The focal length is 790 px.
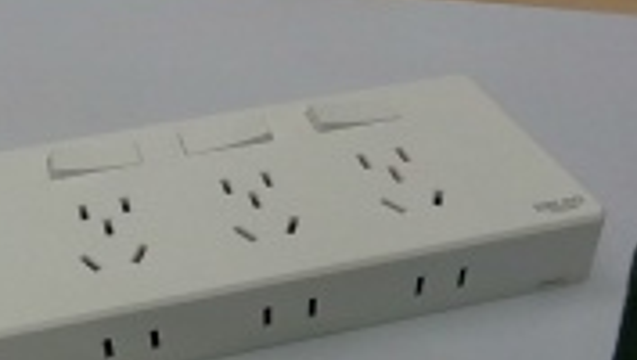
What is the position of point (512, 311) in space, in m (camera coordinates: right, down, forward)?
(0.054, 0.038, 0.236)

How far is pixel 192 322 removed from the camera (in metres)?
0.204

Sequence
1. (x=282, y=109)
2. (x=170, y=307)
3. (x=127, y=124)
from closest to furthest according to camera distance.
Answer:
(x=170, y=307) → (x=282, y=109) → (x=127, y=124)

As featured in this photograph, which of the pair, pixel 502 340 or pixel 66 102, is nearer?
pixel 502 340

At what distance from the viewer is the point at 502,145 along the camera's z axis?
0.259m

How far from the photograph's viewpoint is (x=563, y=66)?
0.352m

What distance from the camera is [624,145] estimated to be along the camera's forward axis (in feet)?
1.003

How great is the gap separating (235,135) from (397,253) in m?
0.072

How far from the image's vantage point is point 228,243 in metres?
0.217

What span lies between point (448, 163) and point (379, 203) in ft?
0.099

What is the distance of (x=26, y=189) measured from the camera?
0.761 feet

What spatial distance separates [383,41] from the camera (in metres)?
0.369

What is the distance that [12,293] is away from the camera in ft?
0.643

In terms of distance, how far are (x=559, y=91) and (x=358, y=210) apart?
5.54 inches

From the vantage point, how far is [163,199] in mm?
230

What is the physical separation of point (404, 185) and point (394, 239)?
25mm

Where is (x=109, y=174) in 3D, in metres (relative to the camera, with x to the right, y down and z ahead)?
(-0.066, -0.002, 0.240)

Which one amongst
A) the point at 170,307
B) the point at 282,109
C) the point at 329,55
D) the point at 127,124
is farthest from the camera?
the point at 329,55

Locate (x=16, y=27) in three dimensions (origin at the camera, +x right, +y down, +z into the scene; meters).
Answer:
(-0.153, -0.078, 0.381)

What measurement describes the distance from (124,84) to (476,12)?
0.564ft

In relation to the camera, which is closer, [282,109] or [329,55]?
[282,109]

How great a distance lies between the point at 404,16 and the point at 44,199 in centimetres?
22.1

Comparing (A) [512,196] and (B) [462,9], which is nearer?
(A) [512,196]
